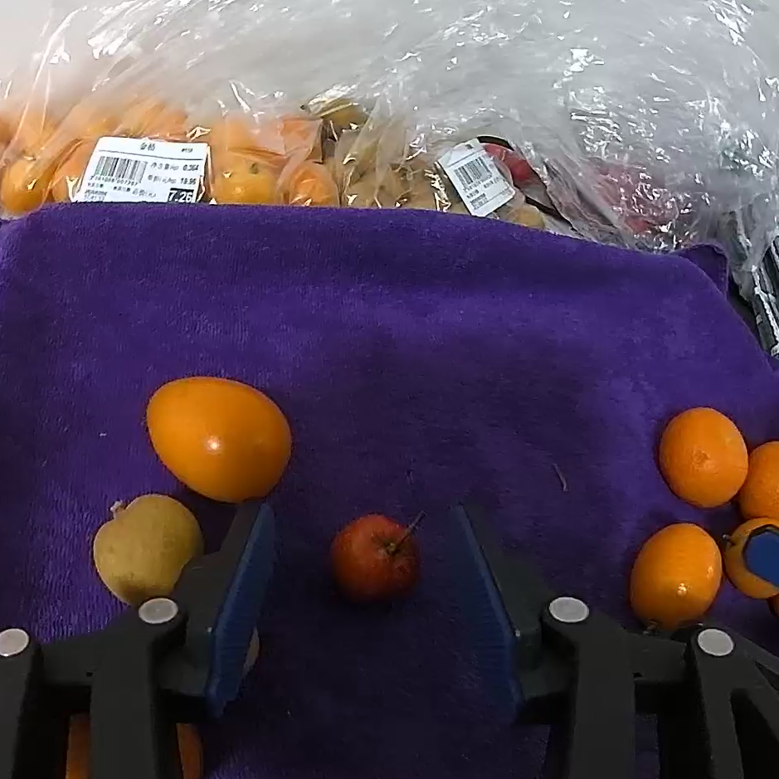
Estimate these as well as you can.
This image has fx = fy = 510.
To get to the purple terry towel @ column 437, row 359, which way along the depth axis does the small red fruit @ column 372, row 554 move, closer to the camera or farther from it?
farther
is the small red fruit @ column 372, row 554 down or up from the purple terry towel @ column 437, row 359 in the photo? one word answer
down
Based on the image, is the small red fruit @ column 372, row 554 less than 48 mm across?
Yes
